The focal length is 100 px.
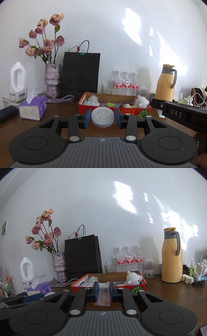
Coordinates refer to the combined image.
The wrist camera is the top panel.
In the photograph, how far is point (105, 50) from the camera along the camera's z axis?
69.9 cm

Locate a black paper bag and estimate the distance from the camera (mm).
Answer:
(80, 73), 612 mm

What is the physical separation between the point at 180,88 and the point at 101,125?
1030mm

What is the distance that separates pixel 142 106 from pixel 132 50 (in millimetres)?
495

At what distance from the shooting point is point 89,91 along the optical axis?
2.048ft

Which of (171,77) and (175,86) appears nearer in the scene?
(171,77)

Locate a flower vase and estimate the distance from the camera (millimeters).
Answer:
(52, 80), 604 millimeters

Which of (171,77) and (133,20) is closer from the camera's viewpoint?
(171,77)

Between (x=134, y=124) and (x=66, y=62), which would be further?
(x=66, y=62)

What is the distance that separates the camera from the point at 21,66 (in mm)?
367

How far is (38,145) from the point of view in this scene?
4.3 centimetres

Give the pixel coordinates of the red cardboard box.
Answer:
(130, 111)

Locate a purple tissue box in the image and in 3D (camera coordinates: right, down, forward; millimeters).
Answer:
[33, 108], at (-273, 86, 298)

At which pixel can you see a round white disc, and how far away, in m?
[102, 118], 0.136 m

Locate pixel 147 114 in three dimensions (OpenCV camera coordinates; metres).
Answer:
(0.202, 0.126, 0.400)

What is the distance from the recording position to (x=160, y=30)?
0.676 metres

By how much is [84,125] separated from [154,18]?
102.8 cm

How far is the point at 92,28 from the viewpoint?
66.6 cm

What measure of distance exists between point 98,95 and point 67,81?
0.745 ft

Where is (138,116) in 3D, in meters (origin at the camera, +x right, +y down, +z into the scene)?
(0.159, 0.133, 0.399)

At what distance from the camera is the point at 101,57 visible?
0.707 metres

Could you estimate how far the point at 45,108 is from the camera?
0.406 meters

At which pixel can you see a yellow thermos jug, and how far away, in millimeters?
[166, 82], 537 millimeters
